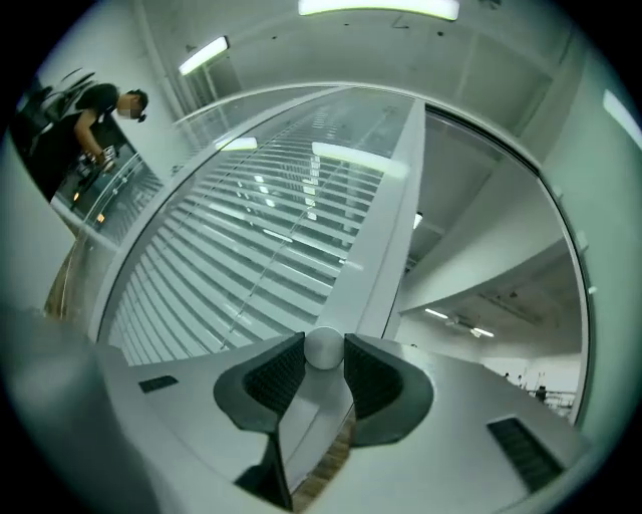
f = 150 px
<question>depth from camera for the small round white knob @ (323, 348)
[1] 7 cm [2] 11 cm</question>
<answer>[2] 11 cm</answer>
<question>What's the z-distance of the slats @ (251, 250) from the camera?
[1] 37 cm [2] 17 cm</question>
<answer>[2] 17 cm</answer>
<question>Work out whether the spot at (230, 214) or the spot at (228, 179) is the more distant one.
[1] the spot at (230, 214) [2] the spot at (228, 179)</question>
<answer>[2] the spot at (228, 179)</answer>
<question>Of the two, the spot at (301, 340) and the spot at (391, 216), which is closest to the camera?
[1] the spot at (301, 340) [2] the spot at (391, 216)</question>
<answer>[1] the spot at (301, 340)</answer>
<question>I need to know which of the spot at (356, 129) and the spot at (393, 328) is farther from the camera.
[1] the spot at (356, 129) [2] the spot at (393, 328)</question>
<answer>[2] the spot at (393, 328)</answer>
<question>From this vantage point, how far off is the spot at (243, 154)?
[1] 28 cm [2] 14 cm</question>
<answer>[1] 28 cm</answer>
